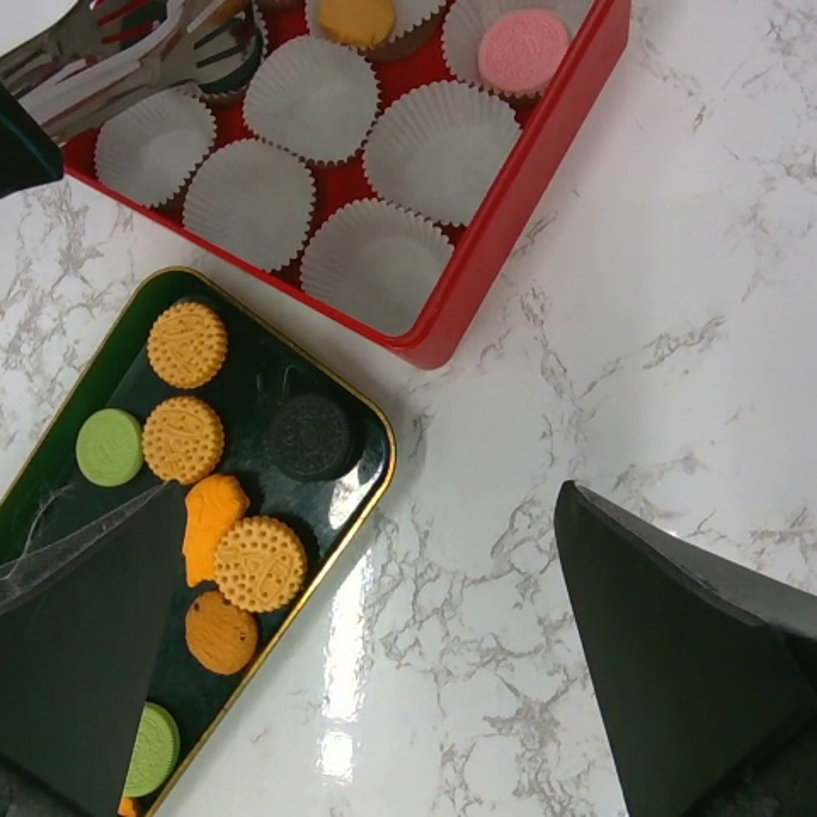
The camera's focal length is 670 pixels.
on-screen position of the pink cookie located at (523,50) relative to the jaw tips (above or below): Above
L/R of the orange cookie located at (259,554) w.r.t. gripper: Left
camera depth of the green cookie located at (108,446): 0.38 meters
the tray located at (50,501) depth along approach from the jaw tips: 0.14 meters
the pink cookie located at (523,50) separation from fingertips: 0.28 meters
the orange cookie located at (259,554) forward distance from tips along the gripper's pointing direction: 0.08 meters
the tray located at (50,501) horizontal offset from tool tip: 0.19 meters to the left
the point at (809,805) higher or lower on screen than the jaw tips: Lower
